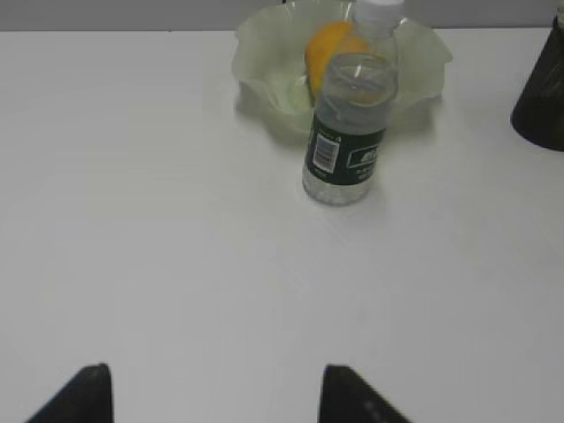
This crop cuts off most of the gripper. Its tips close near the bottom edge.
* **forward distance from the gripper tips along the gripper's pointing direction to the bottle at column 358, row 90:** 32 centimetres
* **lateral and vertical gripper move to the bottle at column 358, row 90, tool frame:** 11 centimetres right, 4 centimetres up
